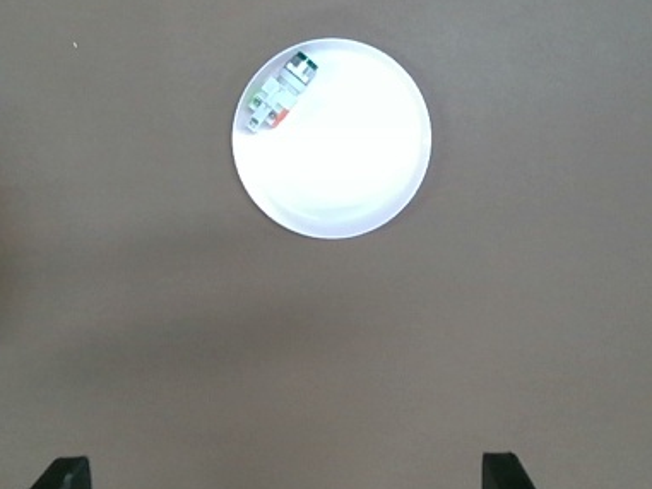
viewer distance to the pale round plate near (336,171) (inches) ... 24.8
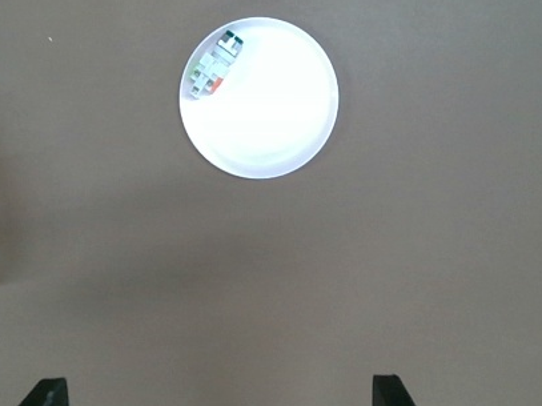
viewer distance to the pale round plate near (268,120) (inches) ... 24.1
